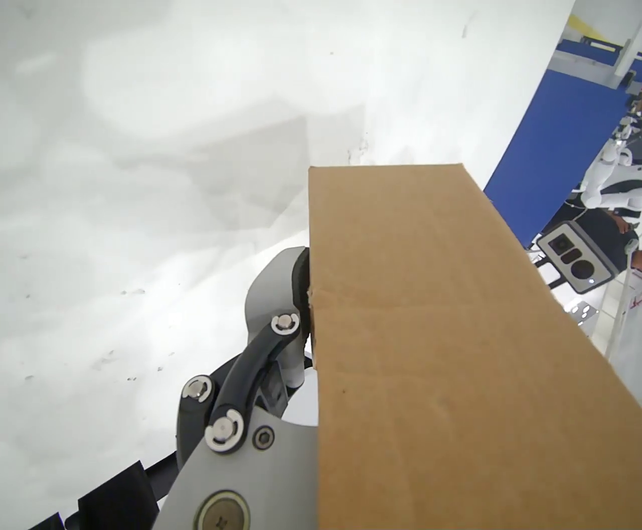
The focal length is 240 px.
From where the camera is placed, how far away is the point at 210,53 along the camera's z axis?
0.318 feet

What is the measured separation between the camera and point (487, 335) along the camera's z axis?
6.9 centimetres

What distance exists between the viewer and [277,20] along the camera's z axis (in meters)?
0.104

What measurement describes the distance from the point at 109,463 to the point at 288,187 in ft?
1.099

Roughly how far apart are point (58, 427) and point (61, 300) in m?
0.126

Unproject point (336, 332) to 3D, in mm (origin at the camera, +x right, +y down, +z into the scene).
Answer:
(7, 18, 72)

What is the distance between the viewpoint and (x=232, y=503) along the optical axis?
0.050m

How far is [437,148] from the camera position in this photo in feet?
0.870

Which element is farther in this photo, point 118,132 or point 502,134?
point 502,134

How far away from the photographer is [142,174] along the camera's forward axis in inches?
4.28

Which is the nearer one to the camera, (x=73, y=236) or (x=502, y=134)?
(x=73, y=236)

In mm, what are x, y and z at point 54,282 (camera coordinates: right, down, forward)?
(-128, 5, 111)

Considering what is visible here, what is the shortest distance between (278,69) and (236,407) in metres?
0.150

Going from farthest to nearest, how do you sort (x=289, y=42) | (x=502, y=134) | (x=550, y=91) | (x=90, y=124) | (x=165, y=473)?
(x=165, y=473) > (x=550, y=91) > (x=502, y=134) > (x=289, y=42) > (x=90, y=124)

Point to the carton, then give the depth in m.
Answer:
(452, 362), 0.065 m

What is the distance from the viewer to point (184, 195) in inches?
5.03

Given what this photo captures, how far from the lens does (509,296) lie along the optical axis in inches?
3.01

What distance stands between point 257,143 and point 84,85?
7.7cm
